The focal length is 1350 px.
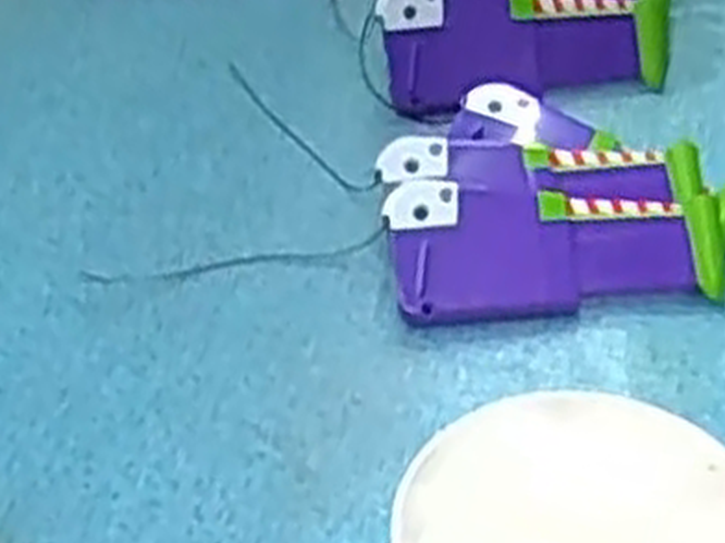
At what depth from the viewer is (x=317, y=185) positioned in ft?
1.784

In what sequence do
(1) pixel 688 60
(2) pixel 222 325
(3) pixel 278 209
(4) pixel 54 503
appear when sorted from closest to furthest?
(4) pixel 54 503 < (2) pixel 222 325 < (3) pixel 278 209 < (1) pixel 688 60

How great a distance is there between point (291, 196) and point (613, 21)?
15.8 cm

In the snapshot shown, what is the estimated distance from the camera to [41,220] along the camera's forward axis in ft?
1.749

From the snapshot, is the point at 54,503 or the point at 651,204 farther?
the point at 651,204

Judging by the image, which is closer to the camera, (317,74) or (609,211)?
(609,211)

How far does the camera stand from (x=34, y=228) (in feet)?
1.740

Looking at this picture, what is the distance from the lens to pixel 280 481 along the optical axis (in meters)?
0.435

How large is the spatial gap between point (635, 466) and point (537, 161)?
0.149 m

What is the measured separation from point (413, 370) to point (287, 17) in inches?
8.96

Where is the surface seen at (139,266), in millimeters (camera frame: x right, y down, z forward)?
(-82, -1, 508)

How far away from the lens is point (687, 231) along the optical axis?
48.5 cm

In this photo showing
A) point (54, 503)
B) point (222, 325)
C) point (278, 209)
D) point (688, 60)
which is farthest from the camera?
point (688, 60)

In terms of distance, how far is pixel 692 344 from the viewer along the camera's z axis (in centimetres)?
47.0

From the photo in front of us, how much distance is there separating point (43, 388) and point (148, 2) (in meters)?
0.241

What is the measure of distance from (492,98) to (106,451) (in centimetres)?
20.8

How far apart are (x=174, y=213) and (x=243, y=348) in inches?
3.23

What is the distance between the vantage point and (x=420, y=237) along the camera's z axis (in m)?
0.483

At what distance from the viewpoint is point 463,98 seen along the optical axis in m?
0.553

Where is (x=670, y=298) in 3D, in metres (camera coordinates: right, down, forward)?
(0.110, 0.009, 0.479)

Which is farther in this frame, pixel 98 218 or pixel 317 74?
pixel 317 74

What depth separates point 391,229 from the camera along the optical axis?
0.484 meters

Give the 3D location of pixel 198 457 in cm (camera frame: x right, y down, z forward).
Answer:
(-5.4, 6.1, 44.5)
